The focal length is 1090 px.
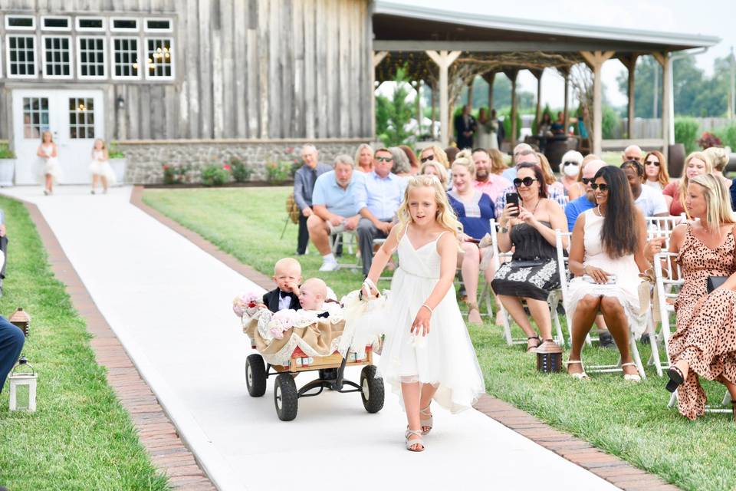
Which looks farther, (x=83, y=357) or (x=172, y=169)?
(x=172, y=169)

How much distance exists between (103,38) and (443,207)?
20.9 metres

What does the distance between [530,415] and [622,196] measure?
1.86 m

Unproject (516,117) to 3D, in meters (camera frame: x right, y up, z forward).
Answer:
(4.74, 4.08, 34.81)

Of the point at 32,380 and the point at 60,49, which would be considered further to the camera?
the point at 60,49

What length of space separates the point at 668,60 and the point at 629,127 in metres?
2.17

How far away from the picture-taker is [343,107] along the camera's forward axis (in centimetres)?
2656

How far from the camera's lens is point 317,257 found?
44.0 ft

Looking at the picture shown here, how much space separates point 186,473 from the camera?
5.07 meters

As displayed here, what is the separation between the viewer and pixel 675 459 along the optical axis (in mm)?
5129

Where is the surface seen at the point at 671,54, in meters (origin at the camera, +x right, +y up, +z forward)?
(8.35, 5.24, 30.00)

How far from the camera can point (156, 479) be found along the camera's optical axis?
4.89 m

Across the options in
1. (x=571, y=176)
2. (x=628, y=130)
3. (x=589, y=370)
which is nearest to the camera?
(x=589, y=370)

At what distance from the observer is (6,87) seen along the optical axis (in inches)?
966

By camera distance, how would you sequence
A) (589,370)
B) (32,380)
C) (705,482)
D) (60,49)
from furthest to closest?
(60,49), (589,370), (32,380), (705,482)

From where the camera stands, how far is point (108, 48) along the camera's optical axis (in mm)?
24938

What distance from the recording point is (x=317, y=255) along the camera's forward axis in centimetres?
1358

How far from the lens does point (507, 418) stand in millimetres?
6086

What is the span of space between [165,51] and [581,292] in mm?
19755

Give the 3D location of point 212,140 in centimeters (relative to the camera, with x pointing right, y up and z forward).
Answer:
(-367, 247, 2577)

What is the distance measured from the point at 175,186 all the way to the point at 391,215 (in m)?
14.5

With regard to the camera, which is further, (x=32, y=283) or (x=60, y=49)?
(x=60, y=49)

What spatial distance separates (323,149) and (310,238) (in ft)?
43.3
